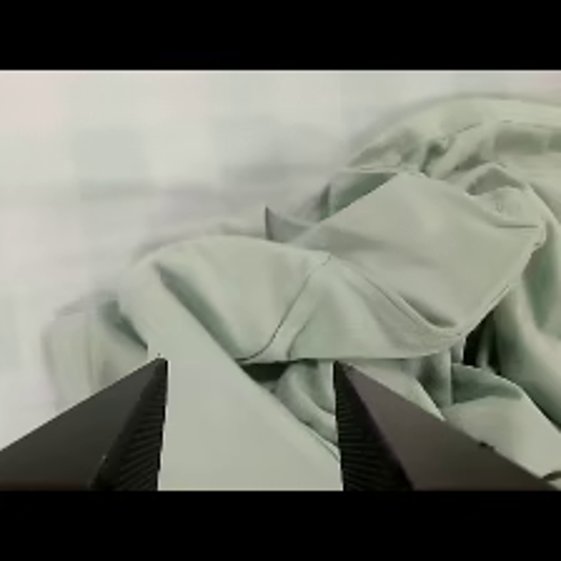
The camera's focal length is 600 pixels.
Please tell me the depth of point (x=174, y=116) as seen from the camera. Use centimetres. 33.4cm.
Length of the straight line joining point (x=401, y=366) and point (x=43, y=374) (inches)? 7.0in.
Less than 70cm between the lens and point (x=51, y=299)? Yes.
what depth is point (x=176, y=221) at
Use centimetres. 33.1cm.
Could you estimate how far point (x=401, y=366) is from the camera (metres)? 0.274m.
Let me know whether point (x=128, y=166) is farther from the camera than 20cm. Yes.
